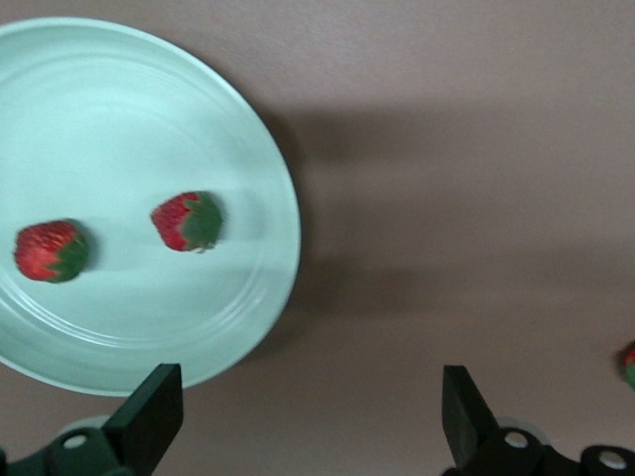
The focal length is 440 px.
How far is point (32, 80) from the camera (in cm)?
21.3
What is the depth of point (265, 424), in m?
0.29
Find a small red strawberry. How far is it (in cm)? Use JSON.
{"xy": [187, 220], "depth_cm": 21.7}
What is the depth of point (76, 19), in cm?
19.2
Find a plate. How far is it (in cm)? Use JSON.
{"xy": [101, 122], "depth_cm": 22.5}
